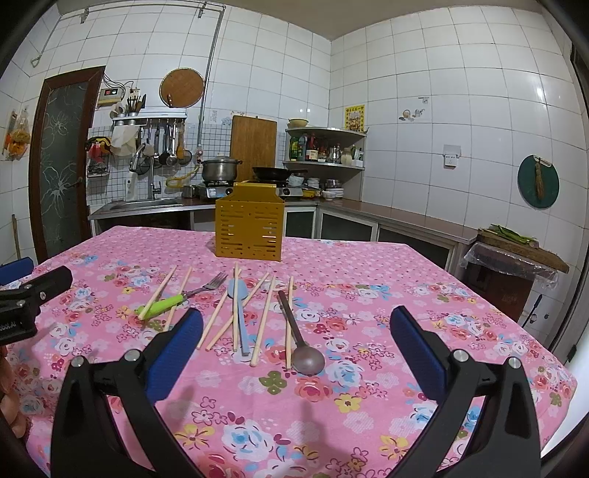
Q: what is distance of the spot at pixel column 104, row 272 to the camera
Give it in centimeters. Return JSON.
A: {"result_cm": 33.2}
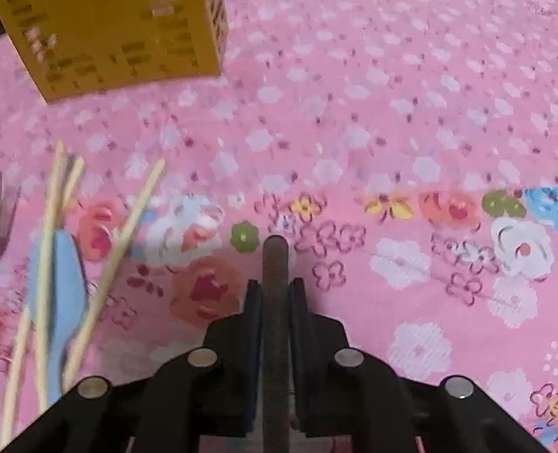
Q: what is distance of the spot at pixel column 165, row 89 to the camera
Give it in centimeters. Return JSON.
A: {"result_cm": 22.1}
